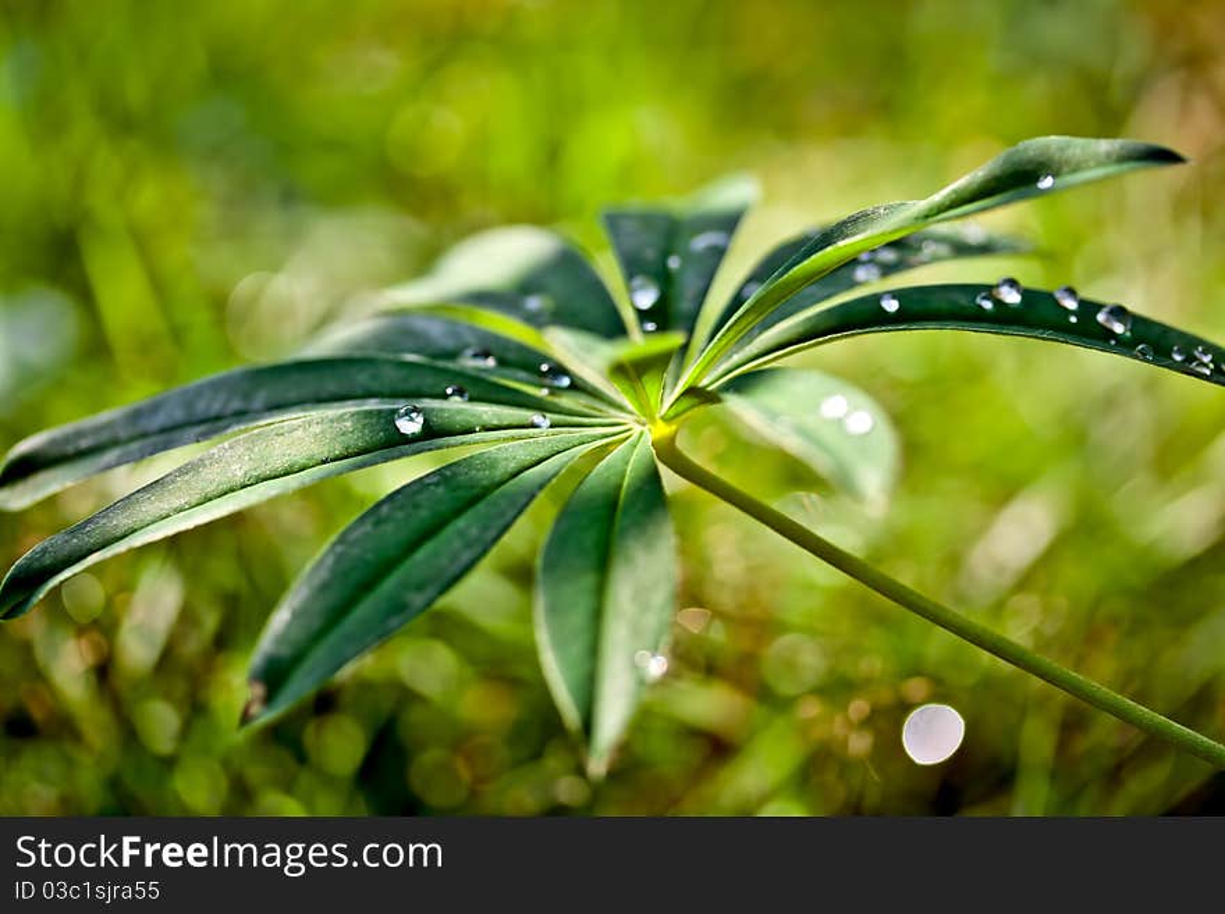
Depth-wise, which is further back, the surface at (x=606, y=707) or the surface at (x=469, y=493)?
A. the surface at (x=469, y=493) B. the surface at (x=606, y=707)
A

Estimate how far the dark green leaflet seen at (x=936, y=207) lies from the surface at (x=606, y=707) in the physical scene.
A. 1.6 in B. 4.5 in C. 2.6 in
C

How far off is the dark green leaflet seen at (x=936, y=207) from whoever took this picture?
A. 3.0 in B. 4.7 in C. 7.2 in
C

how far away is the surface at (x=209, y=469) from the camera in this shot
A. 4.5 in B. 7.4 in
B

